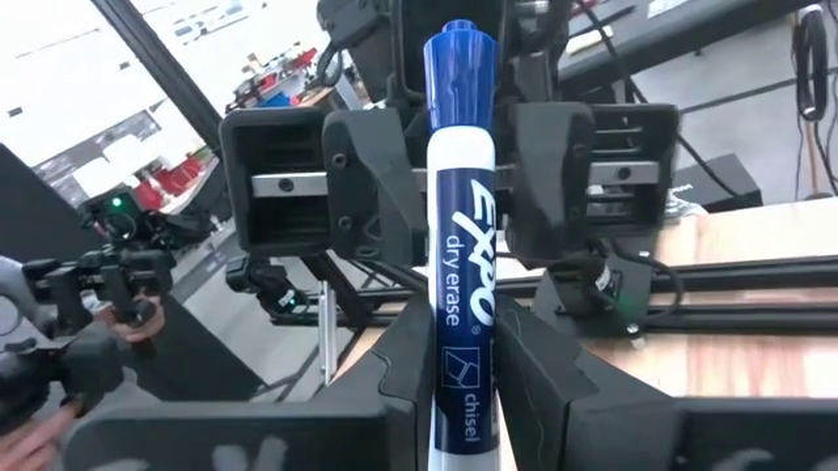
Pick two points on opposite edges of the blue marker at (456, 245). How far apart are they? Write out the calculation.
Real span ≈ 1.4 cm
Opposite edges: (430, 245), (494, 245)
Span in the image = 494 − 430 = 64 px
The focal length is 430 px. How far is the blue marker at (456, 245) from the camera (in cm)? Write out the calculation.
Distance from the camera = focal length × real span / span in the image = 430 × 1.4 / 64 = 9.4 cm
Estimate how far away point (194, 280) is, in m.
2.799
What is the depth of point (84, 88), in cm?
301.3
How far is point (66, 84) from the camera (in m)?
2.924
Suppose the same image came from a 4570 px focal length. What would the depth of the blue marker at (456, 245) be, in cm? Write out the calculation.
Distance from the camera = focal length × real span / span in the image = 4570 × 1.4 / 64 = 100.0 cm
